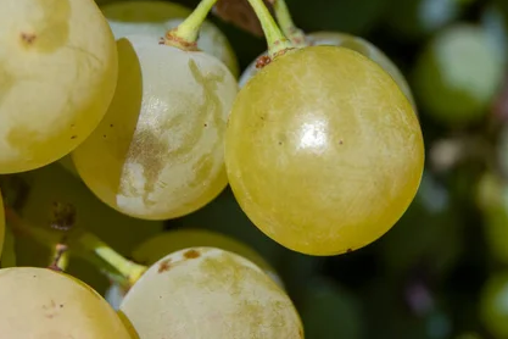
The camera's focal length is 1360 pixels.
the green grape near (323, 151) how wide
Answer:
1.7 centimeters.
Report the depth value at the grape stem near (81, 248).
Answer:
12.7 centimeters.
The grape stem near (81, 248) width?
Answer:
0.2 centimeters.
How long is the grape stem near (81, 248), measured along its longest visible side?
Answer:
1.4 centimeters.
